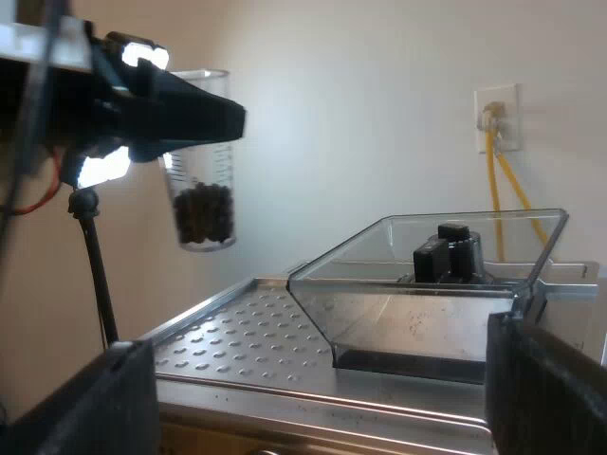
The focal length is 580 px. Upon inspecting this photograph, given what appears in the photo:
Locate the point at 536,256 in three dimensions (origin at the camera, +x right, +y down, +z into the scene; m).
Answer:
(0.155, 0.013, 0.404)

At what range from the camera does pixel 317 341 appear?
15.15 inches

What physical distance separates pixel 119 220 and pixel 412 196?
0.844 m

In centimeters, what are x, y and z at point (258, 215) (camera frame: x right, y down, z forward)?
(-12.7, -5.3, 137.0)

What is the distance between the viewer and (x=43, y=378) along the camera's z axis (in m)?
2.015

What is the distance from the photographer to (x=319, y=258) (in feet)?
1.215

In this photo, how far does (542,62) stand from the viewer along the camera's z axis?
103.2 cm

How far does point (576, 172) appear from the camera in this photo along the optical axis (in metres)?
1.042

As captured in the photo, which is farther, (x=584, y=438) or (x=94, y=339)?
(x=94, y=339)

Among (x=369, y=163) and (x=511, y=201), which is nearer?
(x=511, y=201)

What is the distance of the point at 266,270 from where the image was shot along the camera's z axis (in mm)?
1395

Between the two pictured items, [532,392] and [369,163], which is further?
[369,163]

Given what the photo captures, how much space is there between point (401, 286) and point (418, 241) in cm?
13.8

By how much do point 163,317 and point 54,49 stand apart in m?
1.373

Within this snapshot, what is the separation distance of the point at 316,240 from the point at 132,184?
56.0 cm

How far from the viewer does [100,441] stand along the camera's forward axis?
84mm

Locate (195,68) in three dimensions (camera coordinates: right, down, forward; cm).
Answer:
(-27.5, -40.2, 138.1)

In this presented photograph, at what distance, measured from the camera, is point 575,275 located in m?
0.431

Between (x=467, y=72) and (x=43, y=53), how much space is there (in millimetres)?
929

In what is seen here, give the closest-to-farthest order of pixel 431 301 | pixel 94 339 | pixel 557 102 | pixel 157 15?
pixel 431 301, pixel 557 102, pixel 157 15, pixel 94 339

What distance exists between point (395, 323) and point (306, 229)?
1.003 meters

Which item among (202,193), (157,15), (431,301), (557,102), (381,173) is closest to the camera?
(431,301)

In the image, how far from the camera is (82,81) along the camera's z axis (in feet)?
1.004
